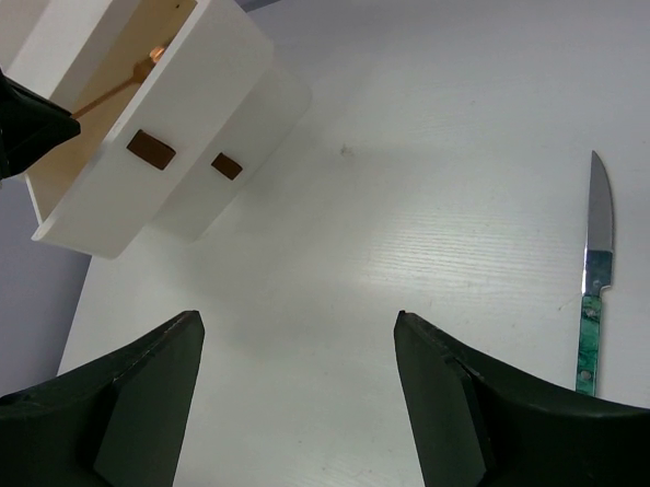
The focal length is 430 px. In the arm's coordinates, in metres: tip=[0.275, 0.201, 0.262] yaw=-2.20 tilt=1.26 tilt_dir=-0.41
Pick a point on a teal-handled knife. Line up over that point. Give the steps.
Teal-handled knife: at (598, 273)
Going straight down, the gripper lands at: (478, 372)
Offset right in the image ≈ 0.095 m
Offset up in the image ≈ 0.068 m
Image right, in the arm's axes = (cos(yaw), sin(yaw)) = (cos(-2.20), sin(-2.20)) = (-0.589, -0.808)
Image up, in the arm's axes = (-sin(yaw), cos(yaw)) = (0.808, -0.589)
Move = offset right × image right + offset up × image up = 0.095 × (-0.589, -0.808) + 0.068 × (0.808, -0.589) = (-0.001, -0.117) m
New position = tip + move = (0.275, 0.201) + (-0.001, -0.117) = (0.274, 0.084) m
Distance to move = √((-0.001)² + (-0.117)²) = 0.117 m
Lined up to begin with (within 0.02 m)? 0.117 ≥ 0.02, so no
